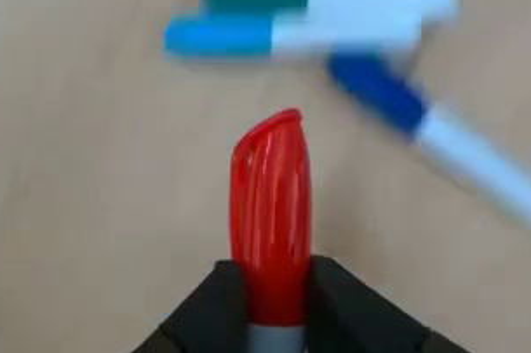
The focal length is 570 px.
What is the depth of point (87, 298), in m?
0.21
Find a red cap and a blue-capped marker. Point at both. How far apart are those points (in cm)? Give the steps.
Red cap: pixel (270, 166), depth ≈ 9.8 cm
Blue-capped marker: pixel (211, 35), depth ≈ 20.1 cm
Offset in the image plane ≈ 5.1 cm
Depth offset = 20.1 - 9.8 = 10.3 cm
Total distance = √(offset in the image plane² + depth offset²) = √(5.1² + 10.3²) = 11.5 cm
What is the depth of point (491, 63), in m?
0.20
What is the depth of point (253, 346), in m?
0.10
